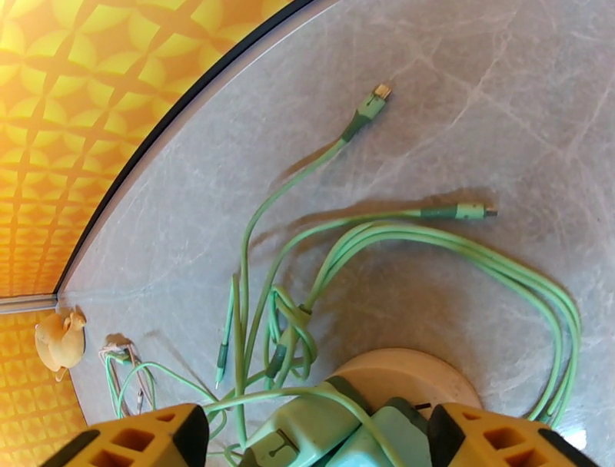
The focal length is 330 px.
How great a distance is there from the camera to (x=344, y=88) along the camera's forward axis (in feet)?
0.565

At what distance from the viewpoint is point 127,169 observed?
0.329 meters

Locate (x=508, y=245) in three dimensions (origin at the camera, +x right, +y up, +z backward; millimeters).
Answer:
(89, 2, -131)

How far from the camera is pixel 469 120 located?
0.452 ft

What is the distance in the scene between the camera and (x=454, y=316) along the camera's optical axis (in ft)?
0.478

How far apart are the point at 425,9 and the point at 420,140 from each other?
0.294 feet

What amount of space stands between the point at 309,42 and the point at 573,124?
170 millimetres

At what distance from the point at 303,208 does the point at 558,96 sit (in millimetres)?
160

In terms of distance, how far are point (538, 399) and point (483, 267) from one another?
7.8 centimetres

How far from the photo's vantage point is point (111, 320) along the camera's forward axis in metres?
0.348

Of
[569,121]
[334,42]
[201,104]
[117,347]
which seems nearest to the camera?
[569,121]

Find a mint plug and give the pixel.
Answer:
(297, 437)

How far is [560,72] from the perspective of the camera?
107 millimetres

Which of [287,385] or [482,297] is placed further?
[287,385]

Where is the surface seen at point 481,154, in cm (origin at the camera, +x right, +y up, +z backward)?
(7.9, 4.6, -13.6)

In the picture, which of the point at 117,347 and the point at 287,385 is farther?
the point at 117,347

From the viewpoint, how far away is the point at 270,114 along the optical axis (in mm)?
200

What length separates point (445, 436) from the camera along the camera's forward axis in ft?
0.248
